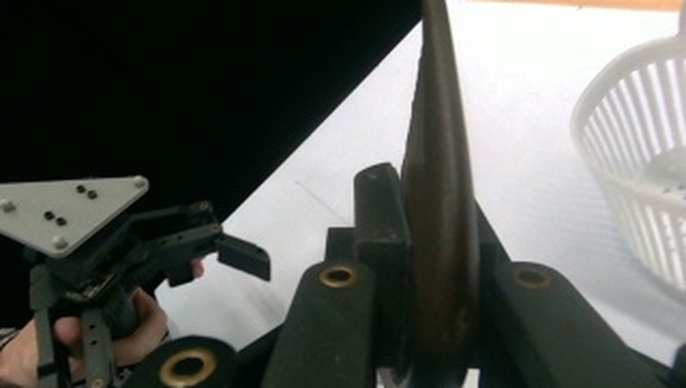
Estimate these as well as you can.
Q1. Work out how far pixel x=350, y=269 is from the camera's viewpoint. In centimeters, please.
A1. 7.4 cm.

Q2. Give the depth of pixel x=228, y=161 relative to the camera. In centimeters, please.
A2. 120.7 cm.

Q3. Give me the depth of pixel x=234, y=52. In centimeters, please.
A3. 111.1 cm.

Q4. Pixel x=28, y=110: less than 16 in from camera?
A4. No.

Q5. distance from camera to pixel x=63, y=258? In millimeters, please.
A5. 262 mm.

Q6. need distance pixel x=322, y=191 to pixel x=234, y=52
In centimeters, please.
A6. 75.0 cm.

